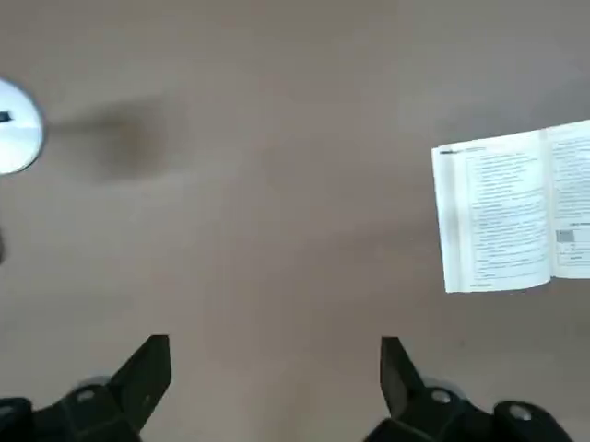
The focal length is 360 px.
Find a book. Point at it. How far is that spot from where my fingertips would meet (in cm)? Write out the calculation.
Where the fingertips would meet: pixel (277, 341), depth ≈ 15.6 cm
Book: pixel (512, 211), depth ≈ 53.4 cm
Ahead = object depth - fingertip depth = 53.4 - 15.6 = 37.8 cm
Right of the fingertips ≈ 33.2 cm
Down from the fingertips ≈ -7.3 cm
Distance = √(ahead² + right² + down²) = √(37.8² + 33.2² + (-7.3)²) = 50.8 cm
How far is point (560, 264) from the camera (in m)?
0.566
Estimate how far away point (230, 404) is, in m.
0.619
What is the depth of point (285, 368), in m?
0.609
